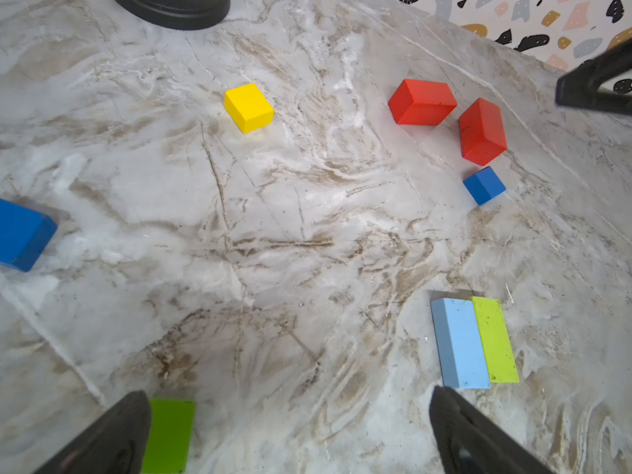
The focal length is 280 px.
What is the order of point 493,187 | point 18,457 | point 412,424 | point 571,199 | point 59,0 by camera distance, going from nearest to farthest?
point 18,457 < point 412,424 < point 59,0 < point 493,187 < point 571,199

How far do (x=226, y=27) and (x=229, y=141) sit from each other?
5.08 inches

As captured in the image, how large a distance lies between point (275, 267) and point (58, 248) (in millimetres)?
132

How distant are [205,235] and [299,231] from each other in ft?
0.23

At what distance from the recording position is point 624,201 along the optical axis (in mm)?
435

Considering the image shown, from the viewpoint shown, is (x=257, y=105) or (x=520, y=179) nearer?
(x=257, y=105)

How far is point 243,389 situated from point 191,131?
0.18 metres

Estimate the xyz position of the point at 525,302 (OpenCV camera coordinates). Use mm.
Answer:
(196, 58, 285)

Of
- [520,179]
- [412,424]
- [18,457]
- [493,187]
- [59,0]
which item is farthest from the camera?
[520,179]

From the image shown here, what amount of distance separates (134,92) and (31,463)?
22.5 cm

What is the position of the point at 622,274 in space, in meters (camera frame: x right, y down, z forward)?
(0.354, 0.041, 0.363)

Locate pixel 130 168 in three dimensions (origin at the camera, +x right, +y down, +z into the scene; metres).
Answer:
(-0.130, -0.045, 0.190)

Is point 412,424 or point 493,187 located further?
point 493,187

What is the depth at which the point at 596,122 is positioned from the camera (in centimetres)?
50.4

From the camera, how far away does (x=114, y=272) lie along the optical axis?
0.534ft

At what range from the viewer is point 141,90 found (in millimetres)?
217

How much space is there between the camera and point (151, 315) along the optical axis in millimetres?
162

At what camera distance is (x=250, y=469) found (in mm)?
153

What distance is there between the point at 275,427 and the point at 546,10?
0.67m

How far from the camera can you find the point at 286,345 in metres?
0.19

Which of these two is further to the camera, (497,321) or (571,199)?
(571,199)

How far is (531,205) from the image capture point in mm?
351

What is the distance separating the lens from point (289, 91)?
277 millimetres
